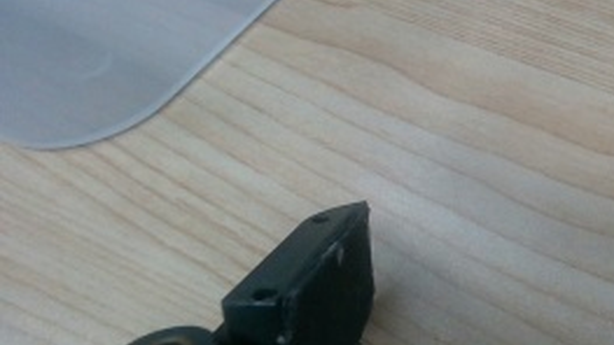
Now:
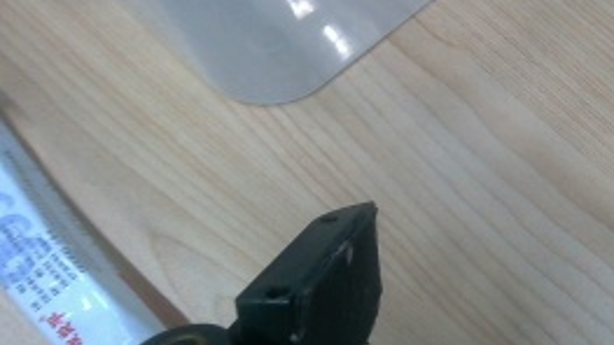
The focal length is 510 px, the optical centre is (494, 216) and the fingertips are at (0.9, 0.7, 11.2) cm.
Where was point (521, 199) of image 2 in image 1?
[503, 164]
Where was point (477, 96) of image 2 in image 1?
[399, 53]
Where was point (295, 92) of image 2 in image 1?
[132, 116]
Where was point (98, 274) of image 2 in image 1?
out of view
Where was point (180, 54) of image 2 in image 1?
out of view
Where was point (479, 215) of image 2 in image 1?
[437, 204]
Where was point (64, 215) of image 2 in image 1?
out of view
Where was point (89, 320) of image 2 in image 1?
out of view
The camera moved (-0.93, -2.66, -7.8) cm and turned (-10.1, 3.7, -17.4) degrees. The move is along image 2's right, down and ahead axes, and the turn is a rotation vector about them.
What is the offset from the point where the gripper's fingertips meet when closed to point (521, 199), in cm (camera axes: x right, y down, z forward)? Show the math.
In image 1: (503, 164)
Lens distortion: small
Corrected for the turn = (503, 164) rotated by (10.1, -3.7, 17.4) degrees = (500, 72)
Parallax in y = 72 - 199 = -127 px
Pixels from centre = 72 - 216 = -144 px
Depth = (focal length * move down - pixels from centre * move ahead) / parallax = (510 * (-2.66) - (-144) * (-7.8)) / (-127) = (-1356.6 - 1123.2) / (-127) = -2479.8 / (-127) = 19.5 cm
Right of the camera = (x - centre x) * depth / focal length = (521 - 494) * 19.5 / 510 = 1.0 cm
Down from the camera = (y - centre y) * depth / focal length = (199 - 216) * 19.5 / 510 = -0.7 cm
From the fingertips = (right, down, depth) - fingertips = (1.0, -0.7, 19.5) - (0.9, 0.7, 11.2) = (0.1, -1.4, 8.3) cm
Between the fingers? no
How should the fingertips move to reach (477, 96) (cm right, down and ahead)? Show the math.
In image 1: (399, 53)
Lens distortion: small
Corrected for the turn = (399, 53) rotated by (10.1, -3.7, 17.4) degrees = (429, -84)
Parallax in y = -84 - 96 = -180 px
Pixels from centre = -84 - 216 = -300 px
Depth = (focal length * move down - pixels from centre * move ahead) / parallax = (510 * (-2.66) - (-300) * (-7.8)) / (-180) = (-1356.6 - 2340) / (-180) = -3696.6 / (-180) = 20.5 cm
Right of the camera = (x - centre x) * depth / focal length = (477 - 494) * 20.5 / 510 = -0.7 cm
Down from the camera = (y - centre y) * depth / focal length = (96 - 216) * 20.5 / 510 = -4.8 cm
From the fingertips = (right, down, depth) - fingertips = (-0.7, -4.8, 20.5) - (0.9, 0.7, 11.2) = (-1.6, -5.5, 9.3) cm
Between the fingers? no
